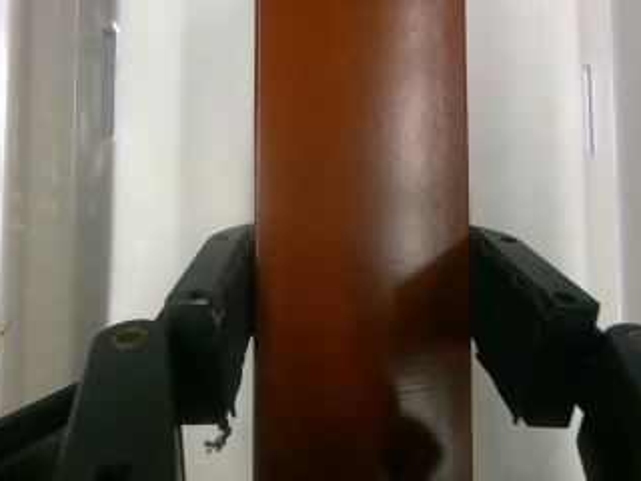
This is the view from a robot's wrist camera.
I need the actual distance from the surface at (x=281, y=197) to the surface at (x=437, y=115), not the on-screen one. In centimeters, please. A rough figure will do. 3 cm
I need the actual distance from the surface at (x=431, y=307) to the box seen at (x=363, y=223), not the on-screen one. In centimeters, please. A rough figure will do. 2 cm
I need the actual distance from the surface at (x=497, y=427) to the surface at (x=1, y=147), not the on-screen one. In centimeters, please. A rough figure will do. 17 cm
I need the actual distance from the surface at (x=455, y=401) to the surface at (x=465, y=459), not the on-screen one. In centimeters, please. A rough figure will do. 1 cm
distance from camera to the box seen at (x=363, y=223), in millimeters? 83 mm
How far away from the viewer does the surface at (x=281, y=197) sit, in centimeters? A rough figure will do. 8 cm
